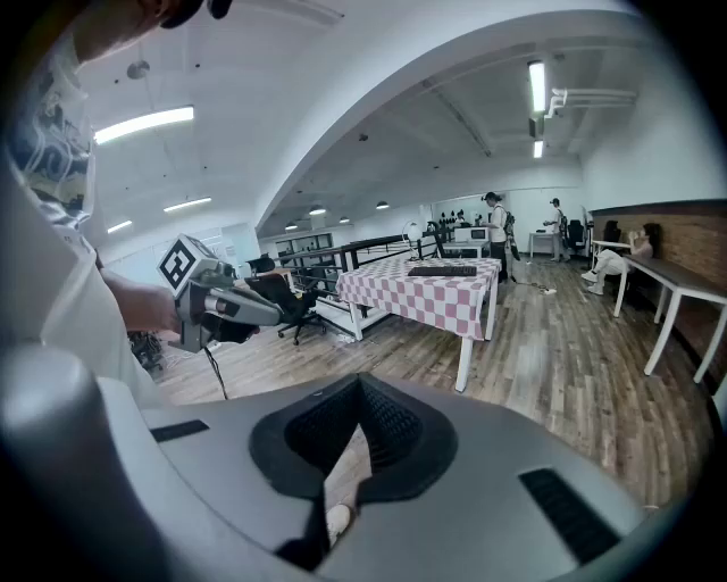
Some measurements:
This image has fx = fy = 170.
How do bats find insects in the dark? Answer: Many bats make high-pitched calls and listen for the echoes.
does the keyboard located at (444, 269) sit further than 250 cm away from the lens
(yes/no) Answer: No
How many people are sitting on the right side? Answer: One person
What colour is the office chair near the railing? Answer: Black
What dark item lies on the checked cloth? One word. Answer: Keyboard
